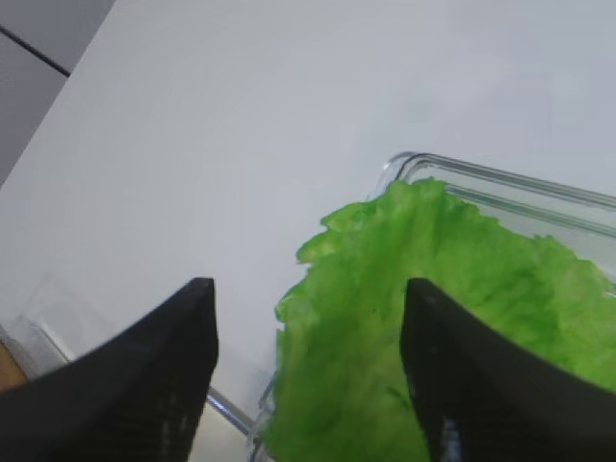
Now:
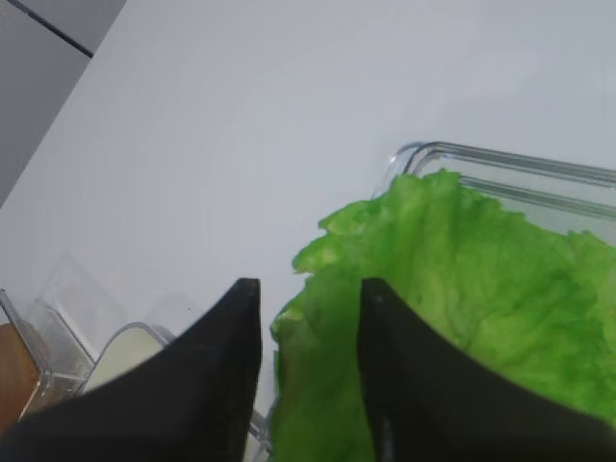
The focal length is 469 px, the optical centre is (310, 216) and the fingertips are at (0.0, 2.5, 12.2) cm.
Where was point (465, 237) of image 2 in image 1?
[446, 237]
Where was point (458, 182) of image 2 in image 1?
[444, 189]
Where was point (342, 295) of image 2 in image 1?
[339, 280]
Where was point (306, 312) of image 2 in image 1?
[307, 296]
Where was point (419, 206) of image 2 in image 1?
[409, 208]
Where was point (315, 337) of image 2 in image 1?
[315, 317]
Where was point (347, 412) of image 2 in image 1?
[339, 383]
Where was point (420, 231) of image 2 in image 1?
[408, 230]
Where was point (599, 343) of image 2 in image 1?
[554, 332]
